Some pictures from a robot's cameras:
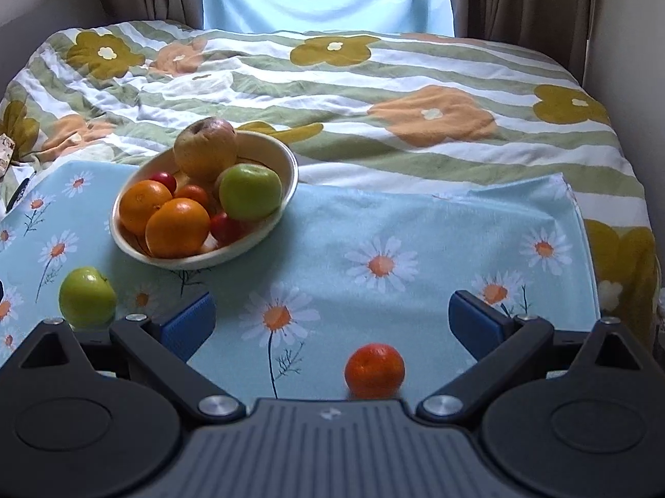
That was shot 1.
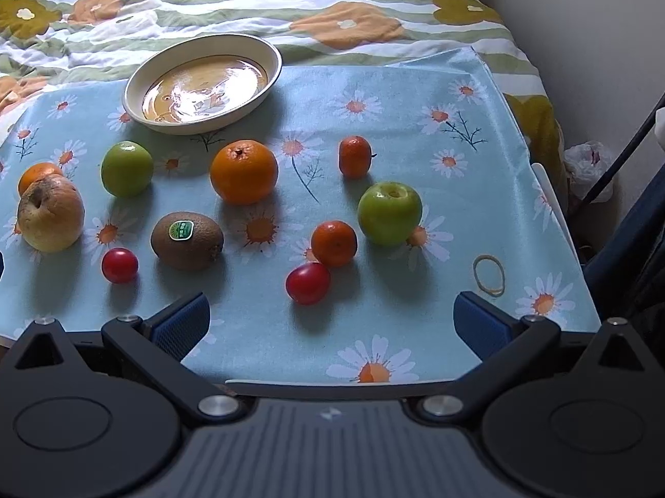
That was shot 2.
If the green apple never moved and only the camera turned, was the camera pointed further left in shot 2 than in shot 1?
yes
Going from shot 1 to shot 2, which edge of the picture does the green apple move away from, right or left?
left
